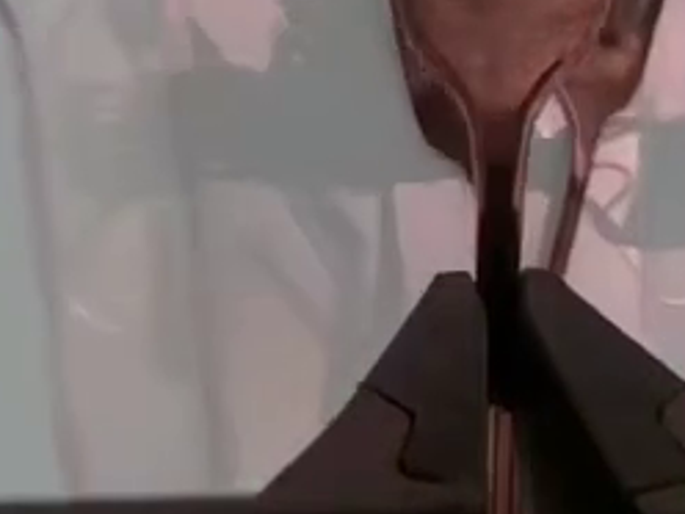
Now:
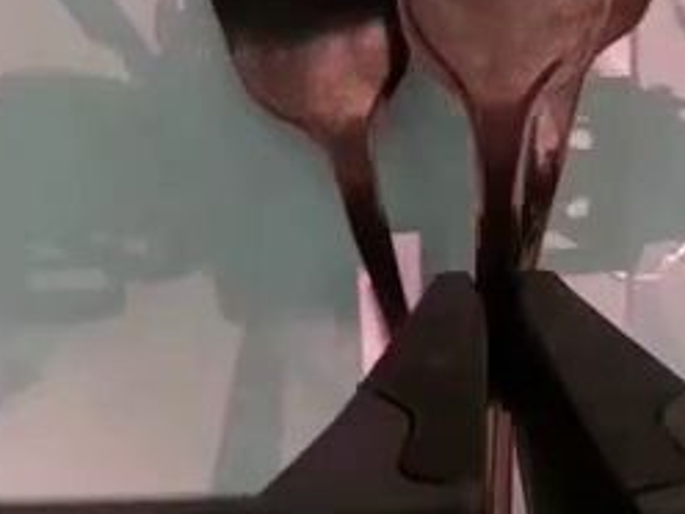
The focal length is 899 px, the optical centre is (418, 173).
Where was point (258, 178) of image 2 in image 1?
[429, 189]
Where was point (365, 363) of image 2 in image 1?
hidden
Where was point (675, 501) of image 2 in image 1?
on the gripper
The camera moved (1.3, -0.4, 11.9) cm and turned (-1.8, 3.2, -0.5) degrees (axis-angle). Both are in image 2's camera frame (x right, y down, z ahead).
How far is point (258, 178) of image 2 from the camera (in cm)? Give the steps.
In image 1: (429, 189)
Lens distortion: small
Corrected for the turn = (429, 189) rotated by (1.8, -3.2, 0.5) degrees = (379, 161)
Disparity in x = 379 − 258 = 121 px
Pixels from centre = 379 − 418 = -39 px
Depth = (focal length × move right − pixels from centre × move ahead) ÷ disparity = (899 × 1.3 − (-39) × 11.9) ÷ 121 = (1168.7 − (-464.1)) ÷ 121 = 1632.8 ÷ 121 = 13.5 cm
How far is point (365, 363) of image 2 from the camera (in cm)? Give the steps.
In image 1: hidden, so can't triangulate
Depth by eye ≈ 14.0 cm
